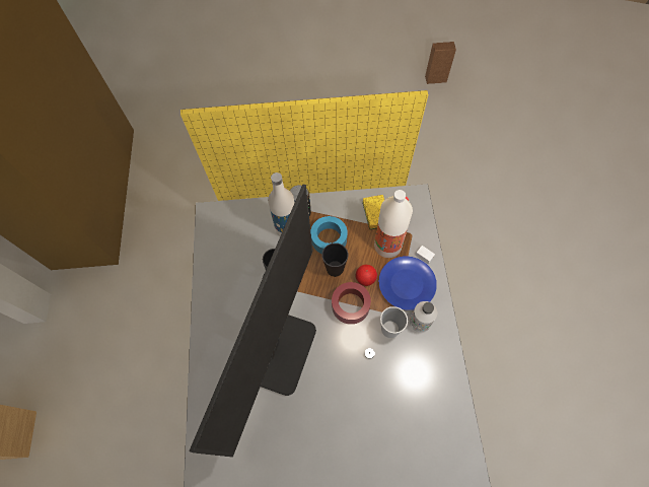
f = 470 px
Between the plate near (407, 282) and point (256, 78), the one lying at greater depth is point (256, 78).
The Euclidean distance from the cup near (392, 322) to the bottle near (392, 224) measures 0.30 meters.
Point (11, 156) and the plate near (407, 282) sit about 1.32 meters from each other.
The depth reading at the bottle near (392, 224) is 1.29 meters.
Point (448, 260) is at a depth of 2.22 meters.
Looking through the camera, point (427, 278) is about 1.45 meters away.
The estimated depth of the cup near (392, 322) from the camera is 1.40 meters.
